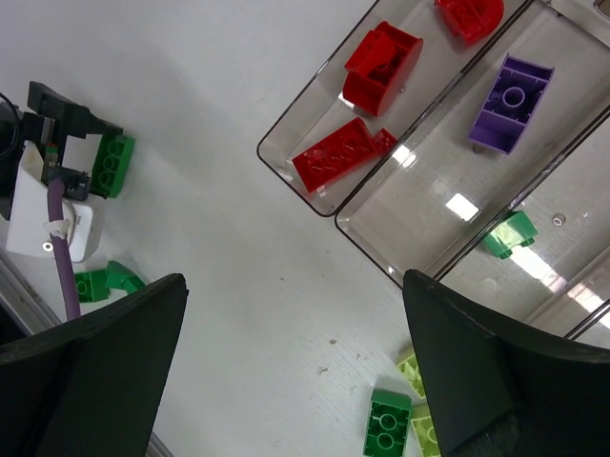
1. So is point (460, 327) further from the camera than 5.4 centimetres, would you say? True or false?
True
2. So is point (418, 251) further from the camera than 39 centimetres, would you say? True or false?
False
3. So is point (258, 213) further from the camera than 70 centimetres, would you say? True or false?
False
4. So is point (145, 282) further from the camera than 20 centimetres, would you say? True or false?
True
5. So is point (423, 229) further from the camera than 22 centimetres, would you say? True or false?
True
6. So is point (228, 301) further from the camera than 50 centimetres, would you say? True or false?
False
